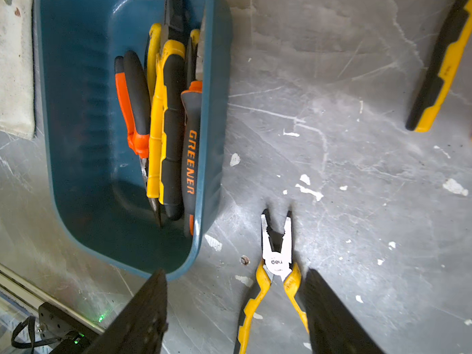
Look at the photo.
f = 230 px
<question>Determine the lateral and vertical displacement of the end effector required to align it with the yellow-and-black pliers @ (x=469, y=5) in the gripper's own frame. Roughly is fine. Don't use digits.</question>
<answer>fourteen centimetres right, ten centimetres up</answer>
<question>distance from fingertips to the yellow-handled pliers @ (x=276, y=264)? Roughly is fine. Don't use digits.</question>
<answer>fourteen centimetres</answer>
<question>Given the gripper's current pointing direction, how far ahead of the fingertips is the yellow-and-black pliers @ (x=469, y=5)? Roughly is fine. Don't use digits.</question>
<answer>nine centimetres</answer>
